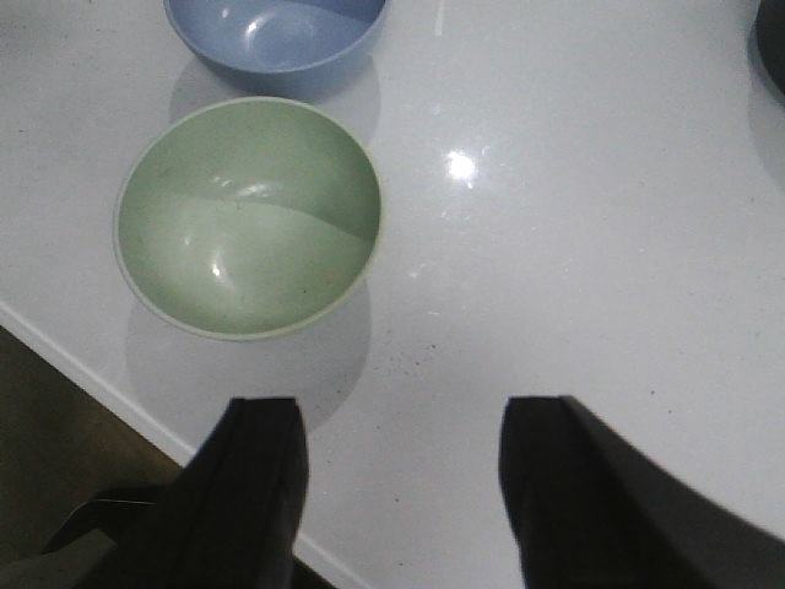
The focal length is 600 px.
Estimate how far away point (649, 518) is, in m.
0.075
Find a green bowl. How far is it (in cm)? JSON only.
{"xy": [249, 211], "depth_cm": 36.0}
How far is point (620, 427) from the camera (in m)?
0.322
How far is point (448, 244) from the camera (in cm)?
36.0
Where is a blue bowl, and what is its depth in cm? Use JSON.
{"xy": [282, 48], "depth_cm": 41.3}
